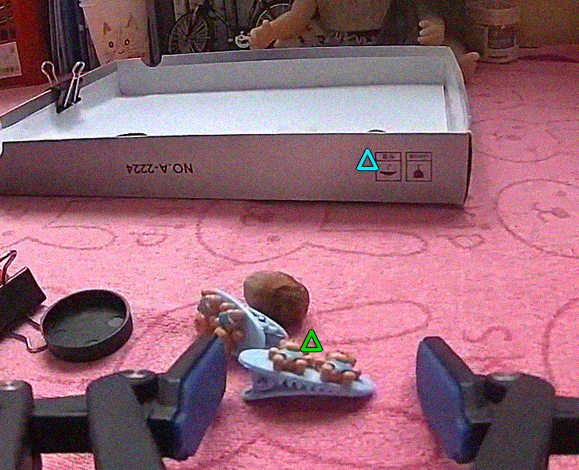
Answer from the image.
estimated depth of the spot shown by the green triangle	19.3 cm
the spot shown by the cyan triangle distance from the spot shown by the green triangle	10.3 cm
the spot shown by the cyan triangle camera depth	26.4 cm
